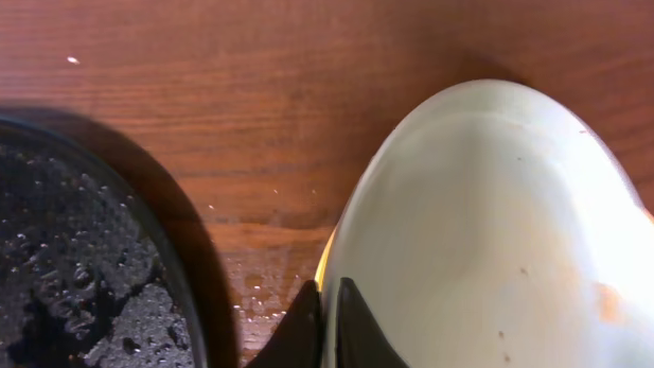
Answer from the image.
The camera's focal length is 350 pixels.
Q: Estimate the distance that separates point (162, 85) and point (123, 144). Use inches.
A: That's roughly 1.8 inches.
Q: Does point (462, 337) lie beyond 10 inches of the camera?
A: No.
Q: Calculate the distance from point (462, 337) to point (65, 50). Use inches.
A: approx 12.3 inches
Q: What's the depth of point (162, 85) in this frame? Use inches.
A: It's about 9.0 inches away.
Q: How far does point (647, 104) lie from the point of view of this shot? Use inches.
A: 8.1 inches from the camera.
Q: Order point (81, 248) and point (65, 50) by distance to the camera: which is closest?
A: Pretty sure it's point (81, 248).
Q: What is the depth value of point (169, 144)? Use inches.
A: Around 8.6 inches.
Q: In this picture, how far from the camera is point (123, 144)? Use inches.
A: Roughly 8.7 inches from the viewpoint.
